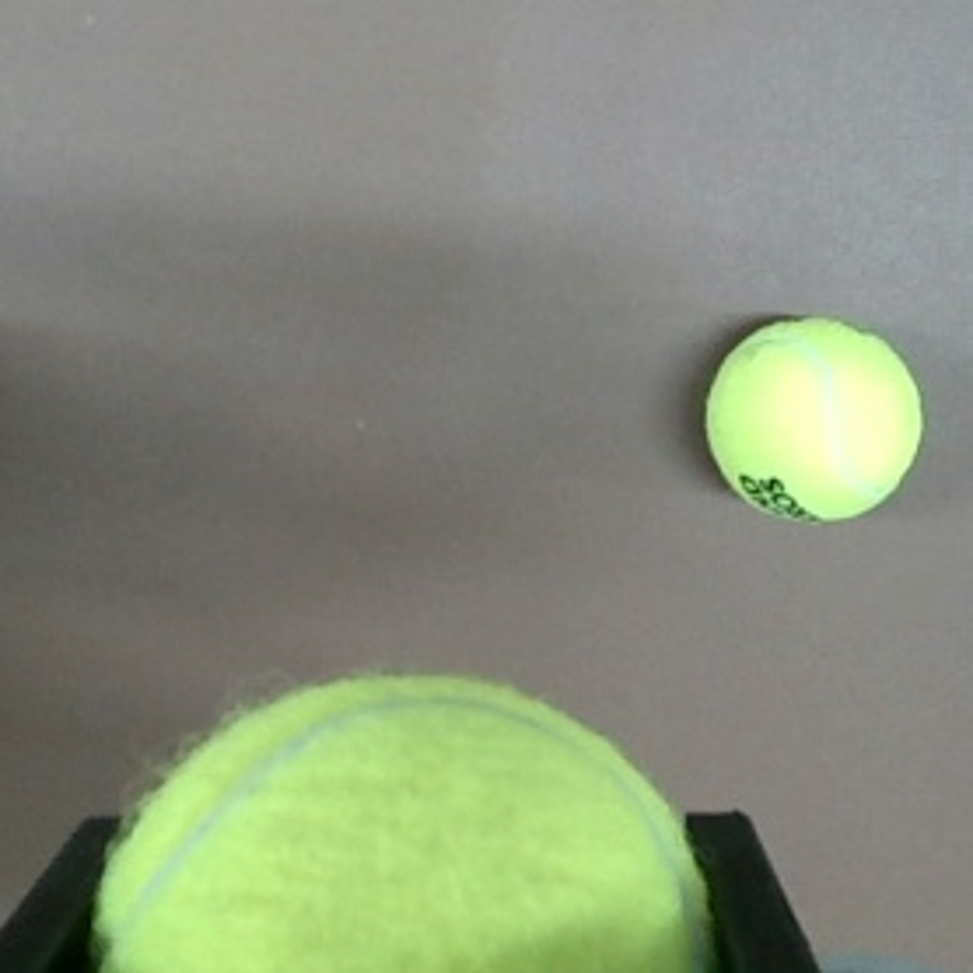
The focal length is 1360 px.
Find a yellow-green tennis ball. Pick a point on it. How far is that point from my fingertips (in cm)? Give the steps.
Where the fingertips would meet: pixel (416, 866), depth ≈ 16.4 cm
Yellow-green tennis ball: pixel (407, 953), depth ≈ 11.8 cm
Ahead = object depth - fingertip depth = 11.8 - 16.4 = -4.6 cm
Right of the fingertips ≈ 0.2 cm
Down from the fingertips ≈ -0.9 cm
Straight-line distance = √(ahead² + right² + down²) = √((-4.6)² + 0.2² + (-0.9)²) = 4.7 cm
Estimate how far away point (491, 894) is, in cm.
12.1
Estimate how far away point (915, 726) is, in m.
0.482
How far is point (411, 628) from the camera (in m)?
0.498
